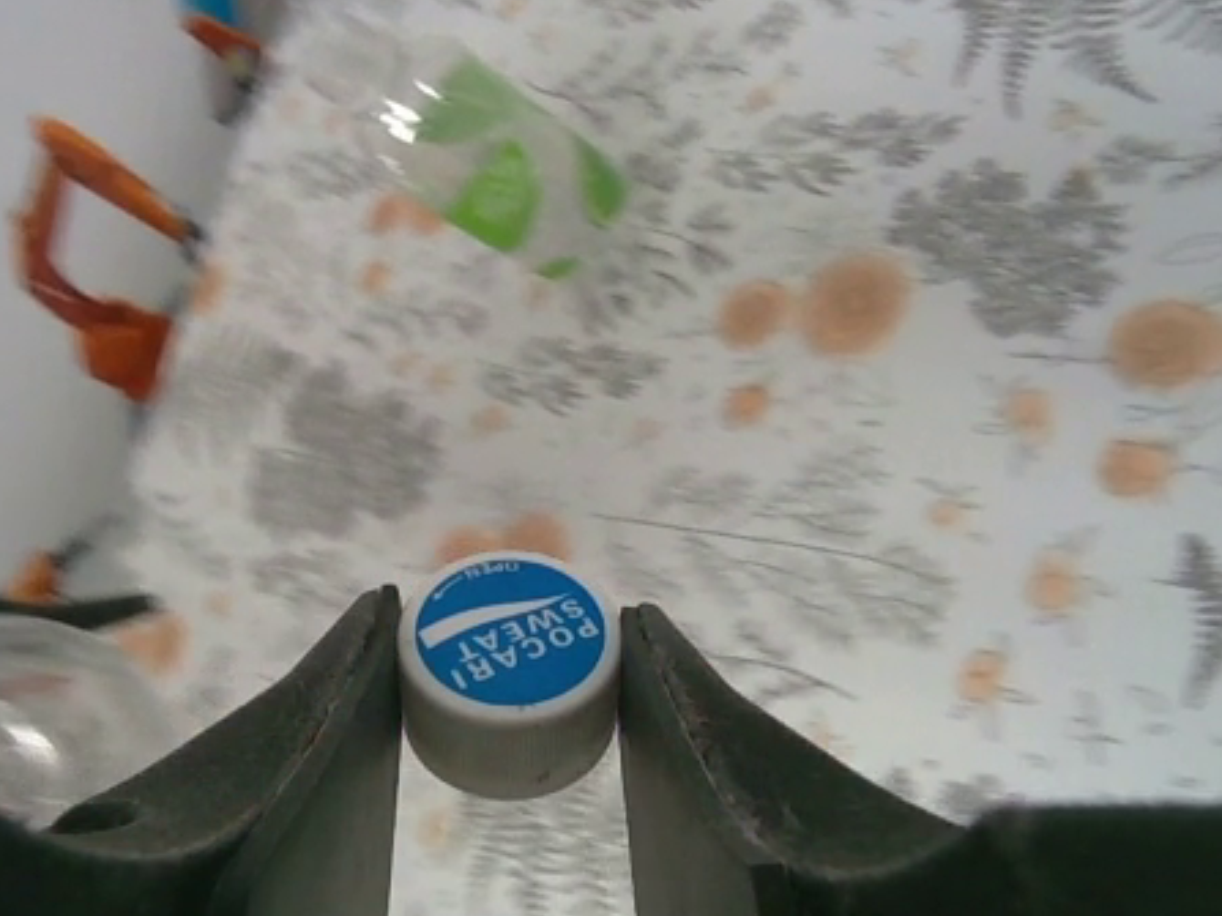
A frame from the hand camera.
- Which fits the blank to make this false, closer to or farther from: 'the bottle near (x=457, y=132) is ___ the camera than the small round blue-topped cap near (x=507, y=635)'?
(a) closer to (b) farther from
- (a) closer to
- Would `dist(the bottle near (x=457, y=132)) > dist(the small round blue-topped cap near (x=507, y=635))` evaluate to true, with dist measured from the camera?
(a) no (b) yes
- (b) yes
